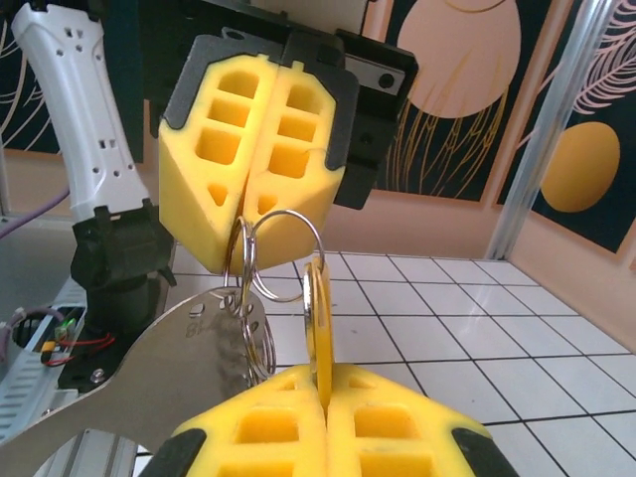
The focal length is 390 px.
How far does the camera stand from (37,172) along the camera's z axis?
65.4cm

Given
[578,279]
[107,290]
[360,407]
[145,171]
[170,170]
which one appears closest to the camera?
[360,407]

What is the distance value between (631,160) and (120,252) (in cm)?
80.7

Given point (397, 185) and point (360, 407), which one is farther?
point (397, 185)

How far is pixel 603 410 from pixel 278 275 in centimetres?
46.9

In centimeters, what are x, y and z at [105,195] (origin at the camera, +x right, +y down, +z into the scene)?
(-20.4, -4.6, 37.6)

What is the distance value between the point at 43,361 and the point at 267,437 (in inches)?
16.35

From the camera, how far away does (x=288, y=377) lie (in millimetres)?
82

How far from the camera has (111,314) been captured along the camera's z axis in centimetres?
41.4

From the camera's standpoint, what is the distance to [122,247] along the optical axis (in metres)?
0.38

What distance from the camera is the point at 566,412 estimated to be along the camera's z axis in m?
0.46

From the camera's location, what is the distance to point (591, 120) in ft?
2.45

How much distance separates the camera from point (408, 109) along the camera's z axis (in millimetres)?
752

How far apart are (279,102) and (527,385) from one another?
0.52 m

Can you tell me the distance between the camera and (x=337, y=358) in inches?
18.92

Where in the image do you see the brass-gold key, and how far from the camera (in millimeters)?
[318,318], 76 millimeters

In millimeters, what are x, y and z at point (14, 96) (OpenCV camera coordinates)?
(-471, -226, 603)

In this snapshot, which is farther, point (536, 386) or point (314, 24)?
point (536, 386)
